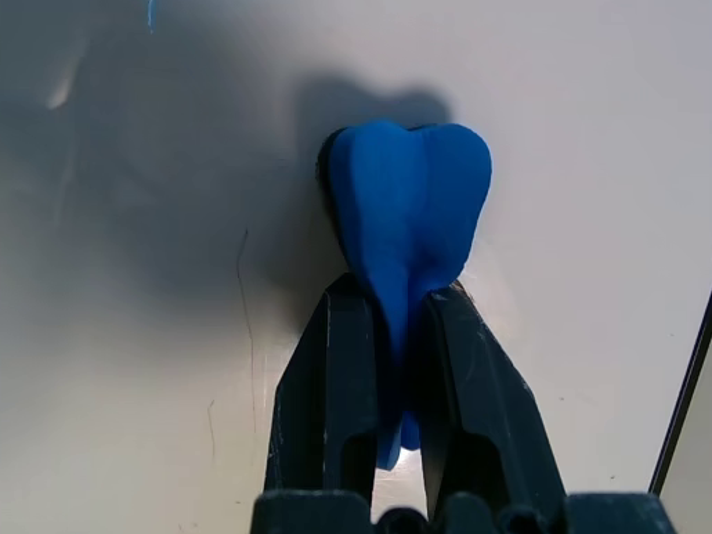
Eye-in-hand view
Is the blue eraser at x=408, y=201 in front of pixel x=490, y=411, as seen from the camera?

no

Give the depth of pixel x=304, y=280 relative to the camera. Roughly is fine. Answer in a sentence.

Looking through the camera, pixel x=304, y=280 is about 13 centimeters away.

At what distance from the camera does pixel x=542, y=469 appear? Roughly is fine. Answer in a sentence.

Pixel x=542, y=469 is at a depth of 8 centimeters.

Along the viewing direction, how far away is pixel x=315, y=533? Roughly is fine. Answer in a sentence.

The z-distance from the camera to pixel x=315, y=533 is 6 centimeters.

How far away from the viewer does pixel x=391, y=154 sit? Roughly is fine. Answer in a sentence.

Pixel x=391, y=154 is at a depth of 11 centimeters.

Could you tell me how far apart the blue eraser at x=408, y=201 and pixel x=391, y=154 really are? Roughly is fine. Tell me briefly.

Straight-line distance, the blue eraser at x=408, y=201 to pixel x=391, y=154: 1 centimeter.

